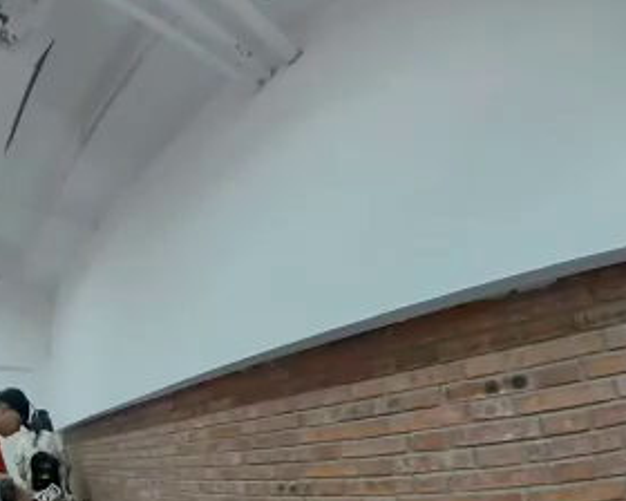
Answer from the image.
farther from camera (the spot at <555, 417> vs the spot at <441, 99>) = spot at <441, 99>
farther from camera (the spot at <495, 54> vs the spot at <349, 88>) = spot at <349, 88>
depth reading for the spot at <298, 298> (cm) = 106.0
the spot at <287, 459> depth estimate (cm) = 103.1
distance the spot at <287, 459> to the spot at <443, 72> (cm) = 140.0
